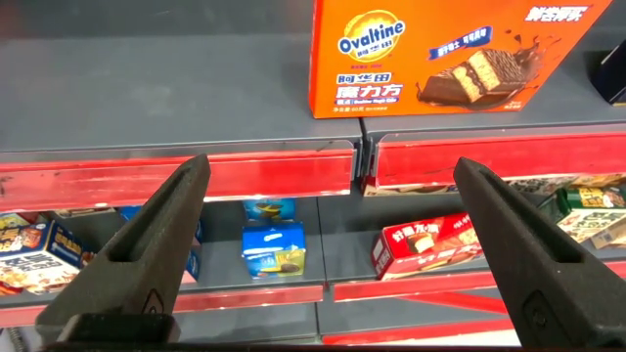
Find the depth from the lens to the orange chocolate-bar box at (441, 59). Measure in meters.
0.220 meters
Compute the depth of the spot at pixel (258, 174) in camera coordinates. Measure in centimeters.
25.5 centimeters
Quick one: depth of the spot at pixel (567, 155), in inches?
10.7 inches
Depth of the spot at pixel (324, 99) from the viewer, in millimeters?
243 millimeters
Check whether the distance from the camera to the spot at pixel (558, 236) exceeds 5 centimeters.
yes
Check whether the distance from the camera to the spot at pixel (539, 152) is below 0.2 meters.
no
